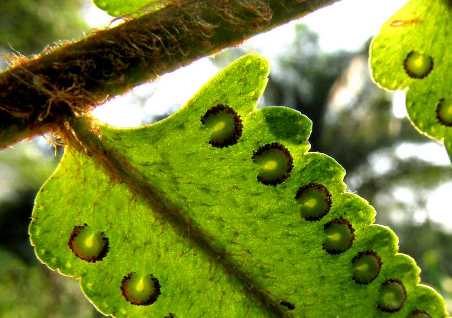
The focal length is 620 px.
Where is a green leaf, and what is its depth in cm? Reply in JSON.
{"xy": [221, 219], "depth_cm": 2.2}
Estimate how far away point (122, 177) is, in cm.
2.2
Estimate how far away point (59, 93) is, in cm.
2.1
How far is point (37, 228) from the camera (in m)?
0.022
